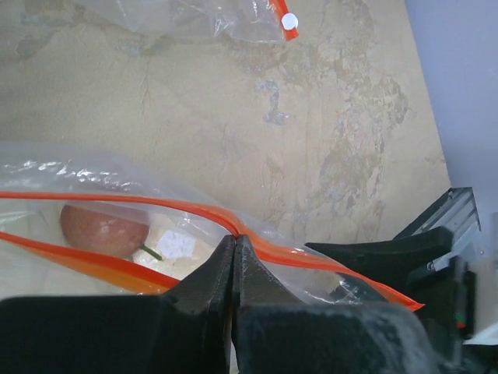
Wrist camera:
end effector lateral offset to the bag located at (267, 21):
2.4 centimeters to the right
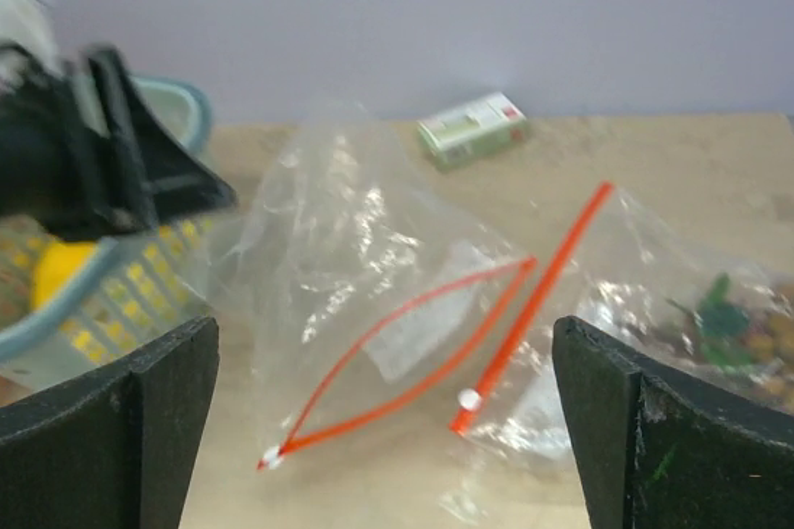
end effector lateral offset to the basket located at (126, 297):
20.9 centimeters to the left
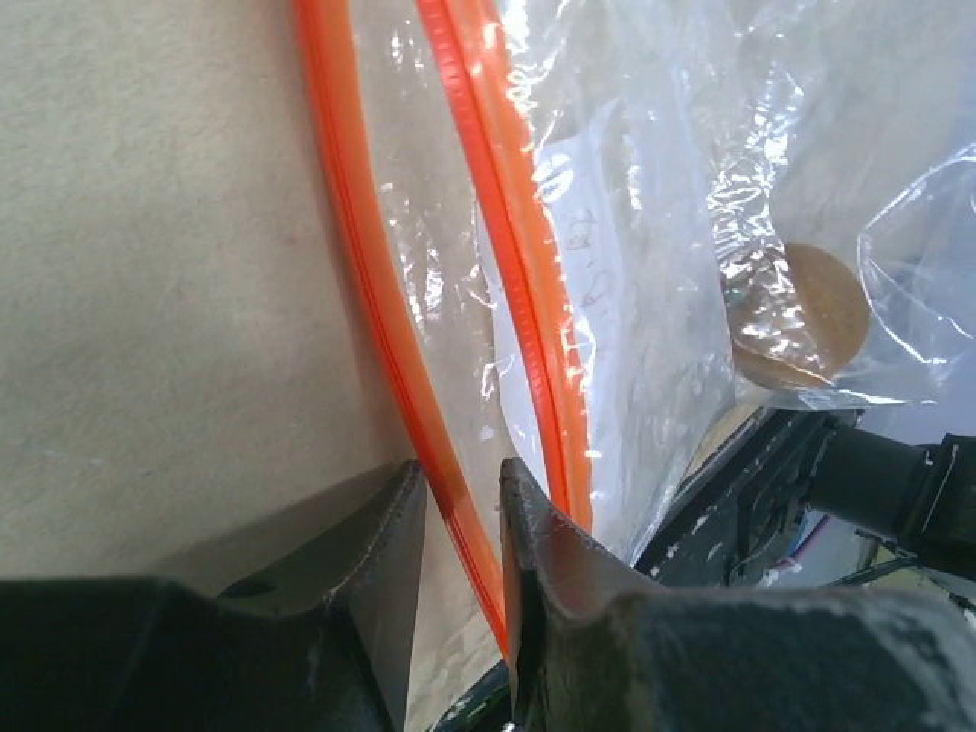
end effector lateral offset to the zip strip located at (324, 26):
2.1 centimeters to the left
